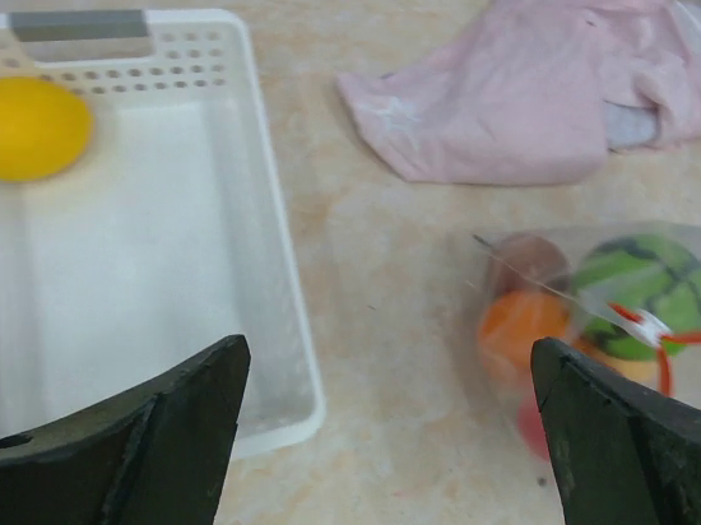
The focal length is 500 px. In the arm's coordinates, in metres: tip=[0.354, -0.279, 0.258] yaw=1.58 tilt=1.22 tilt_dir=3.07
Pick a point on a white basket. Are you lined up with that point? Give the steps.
White basket: pixel (116, 265)
Where the gripper would land if lowered straight down: (327, 417)
Gap right in the image ≈ -0.159 m
Gap up in the image ≈ 0.103 m
Image right, in the arm's axes = (cos(yaw), sin(yaw)) = (cos(1.58), sin(1.58)) = (-0.009, 1.000)
Image up, in the arm's axes = (-sin(yaw), cos(yaw)) = (-1.000, -0.009)
Move = gap right × image right + gap up × image up = -0.159 × (-0.009, 1.000) + 0.103 × (-1.000, -0.009) = (-0.102, -0.160) m
Target = tip + move = (0.354, -0.279) + (-0.102, -0.160) = (0.252, -0.439) m
Length of the move = √((-0.102)² + (-0.160)²) = 0.190 m
Lined up (within 0.02 m)? 0.190 ≥ 0.02, so no
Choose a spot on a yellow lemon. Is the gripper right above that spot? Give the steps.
Yellow lemon: pixel (31, 122)
Where the gripper would land if lowered straight down: (327, 417)
Gap right in the image ≈ -0.209 m
Gap up in the image ≈ 0.180 m
Image right, in the arm's axes = (cos(yaw), sin(yaw)) = (cos(1.58), sin(1.58)) = (-0.009, 1.000)
Image up, in the arm's axes = (-sin(yaw), cos(yaw)) = (-1.000, -0.009)
Move = gap right × image right + gap up × image up = -0.209 × (-0.009, 1.000) + 0.180 × (-1.000, -0.009) = (-0.178, -0.211) m
Target = tip + move = (0.354, -0.279) + (-0.178, -0.211) = (0.176, -0.490) m
Length of the move = √((-0.178)² + (-0.211)²) = 0.276 m
Lined up (within 0.02 m)? 0.276 ≥ 0.02, so no
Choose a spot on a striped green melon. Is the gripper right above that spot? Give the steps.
Striped green melon: pixel (657, 275)
Where the gripper would land if lowered straight down: (327, 417)
Gap right in the image ≈ 0.181 m
Gap up in the image ≈ 0.071 m
Image right, in the arm's axes = (cos(yaw), sin(yaw)) = (cos(1.58), sin(1.58)) = (-0.009, 1.000)
Image up, in the arm's axes = (-sin(yaw), cos(yaw)) = (-1.000, -0.009)
Move = gap right × image right + gap up × image up = 0.181 × (-0.009, 1.000) + 0.071 × (-1.000, -0.009) = (-0.073, 0.180) m
Target = tip + move = (0.354, -0.279) + (-0.073, 0.180) = (0.281, -0.099) m
Length of the move = √((-0.073)² + 0.180²) = 0.194 m
Lined up (within 0.02 m)? 0.194 ≥ 0.02, so no
